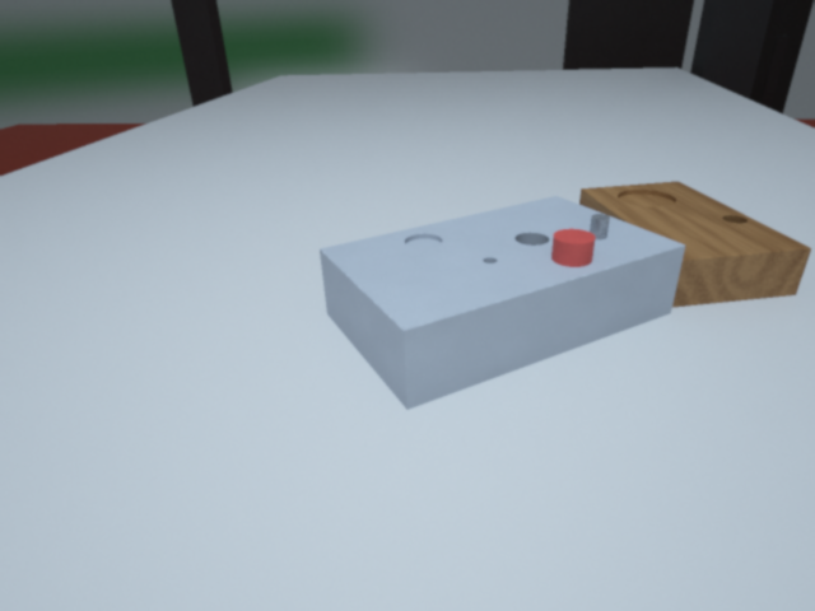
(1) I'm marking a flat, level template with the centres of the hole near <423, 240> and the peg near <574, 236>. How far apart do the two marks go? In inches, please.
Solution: 3.5 in
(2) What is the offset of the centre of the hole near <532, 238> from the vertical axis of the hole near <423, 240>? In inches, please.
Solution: 2.6 in
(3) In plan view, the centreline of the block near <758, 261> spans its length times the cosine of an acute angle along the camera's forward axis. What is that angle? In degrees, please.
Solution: 7°
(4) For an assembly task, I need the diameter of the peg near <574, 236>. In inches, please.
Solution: 0.9 in
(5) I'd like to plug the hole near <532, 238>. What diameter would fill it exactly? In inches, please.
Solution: 0.8 in
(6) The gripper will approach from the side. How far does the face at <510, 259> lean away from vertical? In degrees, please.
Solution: 90°
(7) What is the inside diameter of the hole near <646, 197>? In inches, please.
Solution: 1.7 in
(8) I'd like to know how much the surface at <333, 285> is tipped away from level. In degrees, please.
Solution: 90°
